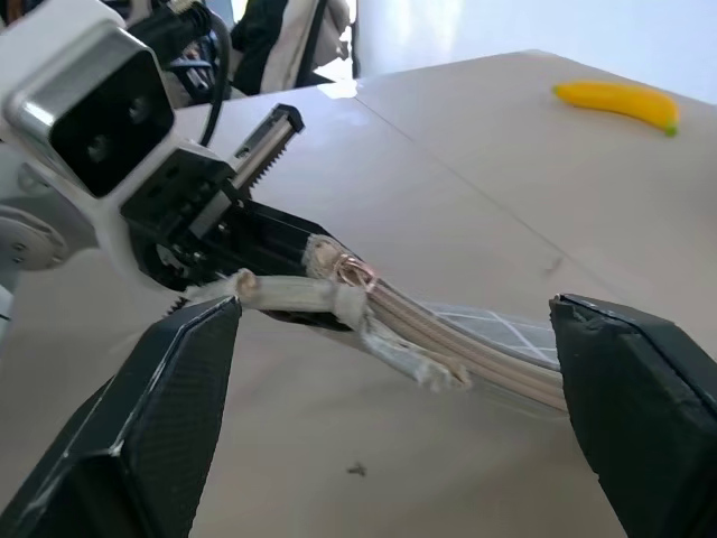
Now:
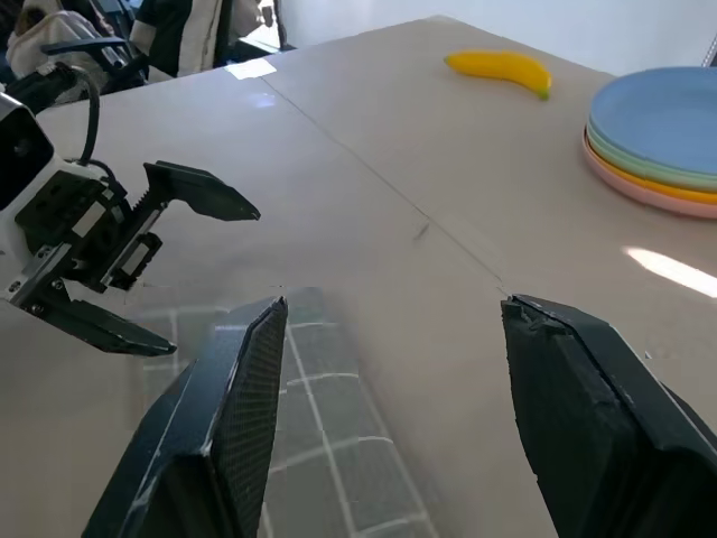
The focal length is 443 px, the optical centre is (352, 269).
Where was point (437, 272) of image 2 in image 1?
hidden
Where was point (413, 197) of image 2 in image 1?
[535, 228]
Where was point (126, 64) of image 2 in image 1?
[208, 86]
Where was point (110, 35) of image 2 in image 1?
[195, 59]
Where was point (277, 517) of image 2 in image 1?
out of view
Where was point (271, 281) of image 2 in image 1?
hidden
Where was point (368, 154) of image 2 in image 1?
[476, 178]
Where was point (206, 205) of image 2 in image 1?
moved
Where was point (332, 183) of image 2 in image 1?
[439, 205]
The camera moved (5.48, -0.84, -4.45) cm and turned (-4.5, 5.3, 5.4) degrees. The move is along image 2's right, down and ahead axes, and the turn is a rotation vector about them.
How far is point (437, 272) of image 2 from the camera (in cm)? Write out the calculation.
Match in image 1: hidden, so can't triangulate
Estimated depth ≈ 34.4 cm
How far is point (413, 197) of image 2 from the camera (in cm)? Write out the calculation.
Match in image 1: (535, 228)
Lens distortion: small
With the camera's turn undone = (535, 228) rotated by (4.5, -5.3, -5.4) degrees = (484, 180)
Disparity in x = 484 − 413 = 71 px
Pixels from centre = 484 − 352 = 132 px
Depth = (focal length × move right − pixels from centre × move ahead) / disparity = (443 × 5.48 − 132 × (-4.45)) / 71 = (2427.64 − (-587.4)) / 71 = 3015.04 / 71 = 42.5 cm
